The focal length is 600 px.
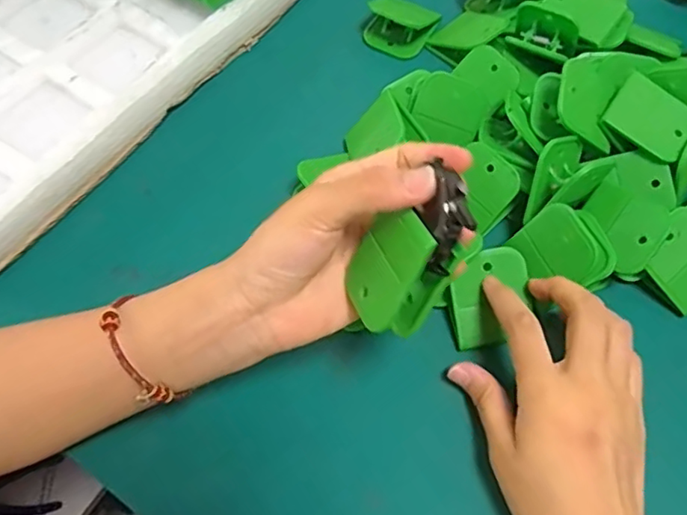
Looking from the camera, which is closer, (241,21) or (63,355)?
(63,355)

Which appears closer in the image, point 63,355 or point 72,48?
point 63,355

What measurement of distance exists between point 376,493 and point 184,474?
10.3 centimetres

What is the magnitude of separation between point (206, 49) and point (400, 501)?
0.321 m

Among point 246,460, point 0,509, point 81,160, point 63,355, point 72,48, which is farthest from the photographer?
point 0,509

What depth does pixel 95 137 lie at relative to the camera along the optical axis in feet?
1.270

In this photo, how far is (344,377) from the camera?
1.137 ft

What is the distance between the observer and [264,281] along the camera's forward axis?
0.269 m

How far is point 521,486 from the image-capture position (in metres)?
0.278

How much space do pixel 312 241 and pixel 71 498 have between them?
1.872 feet

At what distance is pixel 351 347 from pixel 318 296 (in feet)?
0.248

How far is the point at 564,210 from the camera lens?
0.331 metres

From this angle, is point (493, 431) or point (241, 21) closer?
point (493, 431)

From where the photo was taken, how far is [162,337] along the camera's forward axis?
289 millimetres

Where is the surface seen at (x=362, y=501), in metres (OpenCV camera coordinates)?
(0.012, 0.131, 0.326)

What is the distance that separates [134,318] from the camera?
29.4 centimetres

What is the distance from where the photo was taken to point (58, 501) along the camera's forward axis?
2.240 feet

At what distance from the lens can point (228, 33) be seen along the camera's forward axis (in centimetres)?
43.5

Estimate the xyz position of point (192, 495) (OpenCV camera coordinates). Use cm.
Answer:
(-7.7, 12.5, 32.9)

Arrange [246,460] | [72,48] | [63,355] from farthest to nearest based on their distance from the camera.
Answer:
[72,48] > [246,460] > [63,355]

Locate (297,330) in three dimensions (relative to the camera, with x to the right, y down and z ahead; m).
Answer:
(-0.020, 0.034, 0.286)

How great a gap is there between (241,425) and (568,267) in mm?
204

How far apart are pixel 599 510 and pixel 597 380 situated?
0.058 m
